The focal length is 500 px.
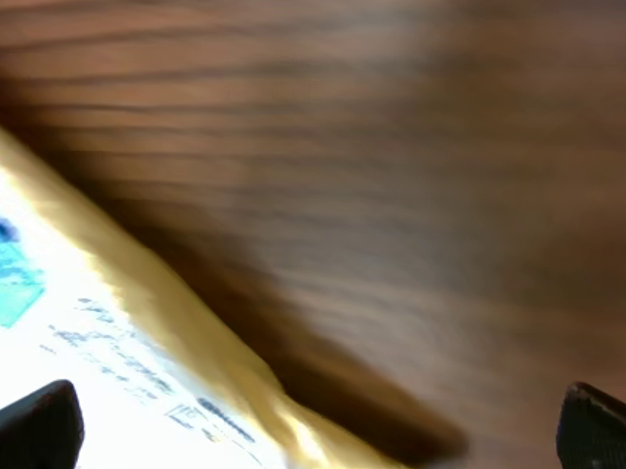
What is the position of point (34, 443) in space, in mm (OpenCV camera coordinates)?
(-45, 34, 81)

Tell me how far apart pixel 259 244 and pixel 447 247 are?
0.05 metres

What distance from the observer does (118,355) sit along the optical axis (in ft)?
0.50

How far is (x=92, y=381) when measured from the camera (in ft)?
0.53

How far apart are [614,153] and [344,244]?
2.78 inches

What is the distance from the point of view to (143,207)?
152 mm

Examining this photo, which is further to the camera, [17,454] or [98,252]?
[98,252]

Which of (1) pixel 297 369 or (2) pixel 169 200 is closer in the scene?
(2) pixel 169 200

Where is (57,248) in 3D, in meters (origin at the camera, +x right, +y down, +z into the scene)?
(-0.074, 0.004, 0.142)

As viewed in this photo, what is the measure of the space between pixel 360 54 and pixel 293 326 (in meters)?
0.09

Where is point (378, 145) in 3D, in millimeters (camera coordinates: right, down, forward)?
(17, -23, 126)

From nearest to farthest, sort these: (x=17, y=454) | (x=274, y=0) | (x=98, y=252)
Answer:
(x=17, y=454), (x=274, y=0), (x=98, y=252)

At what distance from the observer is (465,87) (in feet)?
0.38

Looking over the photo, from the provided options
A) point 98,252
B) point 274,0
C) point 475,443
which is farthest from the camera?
point 475,443

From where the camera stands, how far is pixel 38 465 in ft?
0.27

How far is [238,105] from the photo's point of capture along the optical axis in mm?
129

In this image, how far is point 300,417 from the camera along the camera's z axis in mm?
157

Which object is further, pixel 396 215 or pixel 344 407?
pixel 344 407

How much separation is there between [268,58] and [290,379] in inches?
4.20

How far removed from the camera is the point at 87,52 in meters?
0.13

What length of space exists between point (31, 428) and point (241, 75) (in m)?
0.09

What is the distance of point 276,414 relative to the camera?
15.4cm

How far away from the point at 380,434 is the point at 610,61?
0.14 metres
